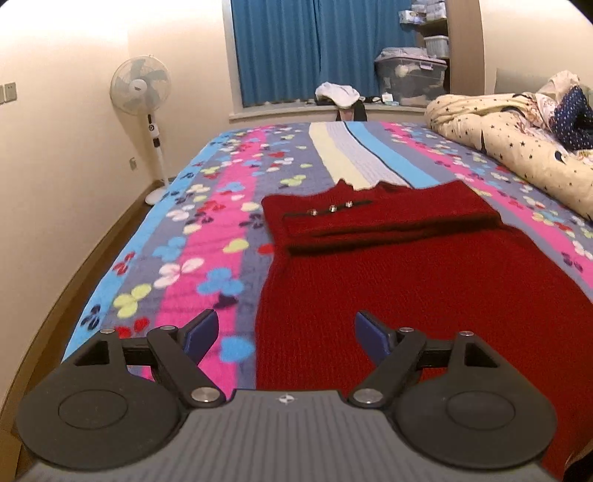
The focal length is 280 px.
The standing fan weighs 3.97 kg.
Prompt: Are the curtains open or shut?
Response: Shut

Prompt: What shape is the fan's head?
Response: The fan's head is round.

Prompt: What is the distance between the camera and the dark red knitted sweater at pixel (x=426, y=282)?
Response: The depth is 33.6 cm.

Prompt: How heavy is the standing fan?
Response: 3.97 kg

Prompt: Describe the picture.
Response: A dark red knitted garment lies on a bed with a colourful floral sheet in front of a black gripper, with a standing fan, blue curtains, a bundled blanket and storage boxes behind.

